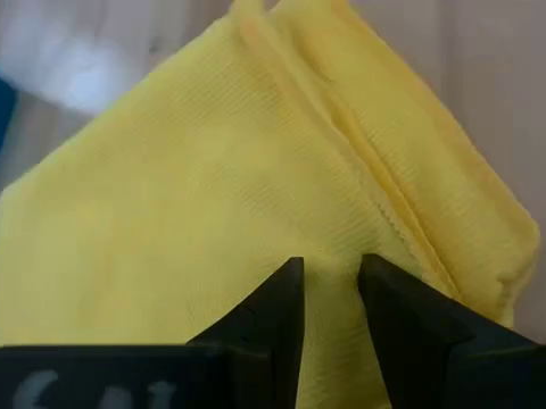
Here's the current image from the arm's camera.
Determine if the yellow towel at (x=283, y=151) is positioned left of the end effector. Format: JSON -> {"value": true}
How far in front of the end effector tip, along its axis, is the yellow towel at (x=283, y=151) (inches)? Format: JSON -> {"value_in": 1.0}
